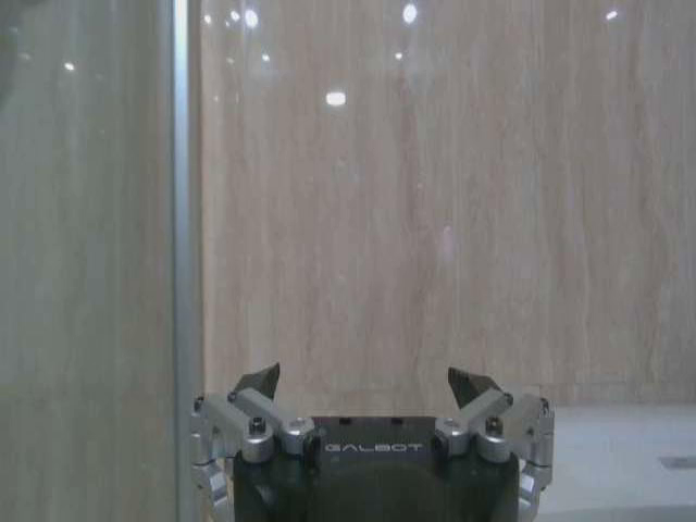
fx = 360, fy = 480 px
At what distance from the camera does pixel <311, 407> appear? 23.1 inches
Looking at this photo, is pixel <46, 454> or pixel <404, 459> farther from where the picture was taken? pixel <46, 454>
closest to cam between pixel <275, 485> and pixel <435, 193>? pixel <275, 485>
What is the distance between the camera and pixel <575, 233>? 23.9 inches
Pixel <404, 459> is how far from pixel <154, 252>? 22.4 inches
Estimate the camera's range to pixel <154, 252>. 22.4 inches
distance from pixel <46, 454> to pixel <575, 233>? 36.3 inches
